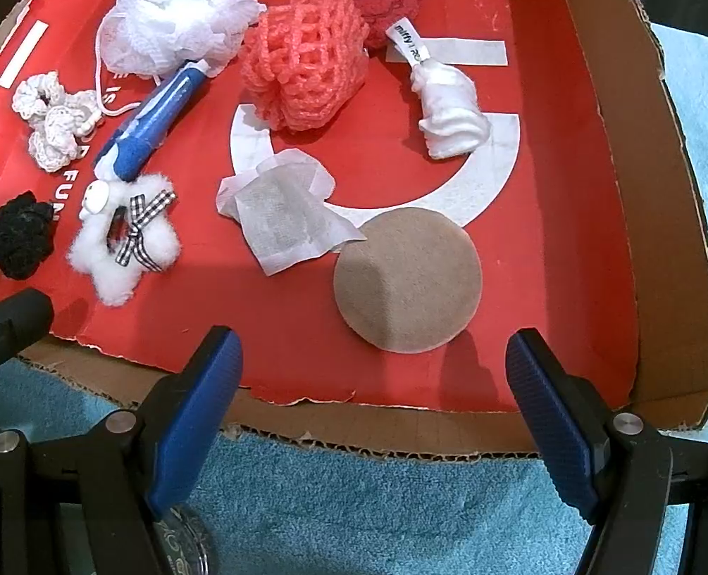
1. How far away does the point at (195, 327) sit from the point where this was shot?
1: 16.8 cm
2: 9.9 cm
1: 16.8 cm
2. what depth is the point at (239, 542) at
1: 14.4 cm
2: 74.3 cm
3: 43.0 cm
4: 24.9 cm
1: 14.4 cm
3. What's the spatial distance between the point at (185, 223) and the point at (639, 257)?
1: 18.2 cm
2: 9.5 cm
1: 18.2 cm
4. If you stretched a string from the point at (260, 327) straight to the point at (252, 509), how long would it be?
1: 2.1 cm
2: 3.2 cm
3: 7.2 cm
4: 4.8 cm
3: 7.2 cm
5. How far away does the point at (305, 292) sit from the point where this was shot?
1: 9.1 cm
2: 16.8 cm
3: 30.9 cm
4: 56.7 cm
2: 16.8 cm
